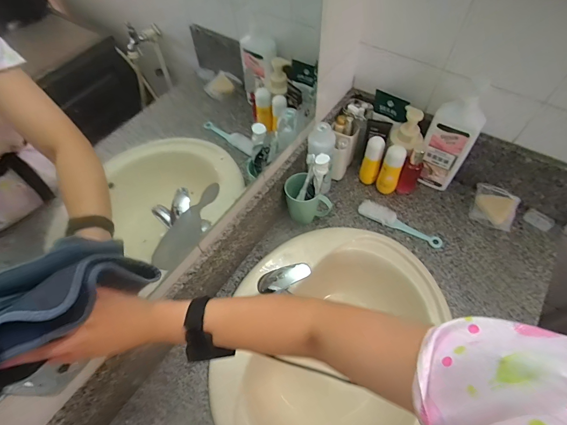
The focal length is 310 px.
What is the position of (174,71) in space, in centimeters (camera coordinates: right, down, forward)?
(-42.6, -55.1, 122.7)

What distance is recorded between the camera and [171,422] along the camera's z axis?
57.6 cm

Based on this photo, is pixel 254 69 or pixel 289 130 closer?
pixel 289 130

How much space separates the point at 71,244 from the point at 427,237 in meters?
0.70

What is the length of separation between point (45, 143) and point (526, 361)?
2.226 feet

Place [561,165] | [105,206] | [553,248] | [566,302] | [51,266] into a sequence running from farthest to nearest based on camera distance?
[566,302]
[553,248]
[561,165]
[105,206]
[51,266]

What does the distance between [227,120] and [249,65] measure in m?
0.18

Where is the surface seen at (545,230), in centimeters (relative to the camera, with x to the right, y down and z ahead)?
(61.6, 4.3, 74.0)

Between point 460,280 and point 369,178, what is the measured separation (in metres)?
0.32

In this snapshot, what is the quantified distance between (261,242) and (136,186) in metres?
0.41

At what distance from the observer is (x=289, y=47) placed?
877 mm

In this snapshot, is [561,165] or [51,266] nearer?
[51,266]

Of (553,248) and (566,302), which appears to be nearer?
(553,248)

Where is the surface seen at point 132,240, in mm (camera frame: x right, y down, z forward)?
(-432, 80, 892)

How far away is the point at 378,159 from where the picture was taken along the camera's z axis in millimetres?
745

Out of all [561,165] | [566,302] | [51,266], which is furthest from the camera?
[566,302]

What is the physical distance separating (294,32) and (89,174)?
614 millimetres

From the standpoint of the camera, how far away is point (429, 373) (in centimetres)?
23.8

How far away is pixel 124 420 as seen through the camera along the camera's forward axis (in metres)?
0.58

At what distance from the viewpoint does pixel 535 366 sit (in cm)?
18.8

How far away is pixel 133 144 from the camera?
37.12 inches

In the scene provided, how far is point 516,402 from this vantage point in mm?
189

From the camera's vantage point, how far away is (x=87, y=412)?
19.79 inches
